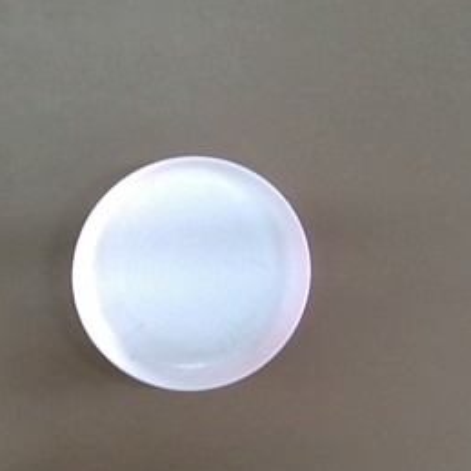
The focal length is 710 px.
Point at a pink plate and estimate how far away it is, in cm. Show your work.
Pixel: (191, 271)
Edges: (106, 359), (276, 189)
Size in pixels = sqrt((276 - 106)**2 + (359 - 189)**2) = 240 px
Physical size ~ 18.7 cm
Distance from the camera = focal length * physical size / size in pixels = 710 * 18.7 / 240 = 55.3 cm
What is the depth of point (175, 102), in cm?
52.7
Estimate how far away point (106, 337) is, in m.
0.562
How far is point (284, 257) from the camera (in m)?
0.561
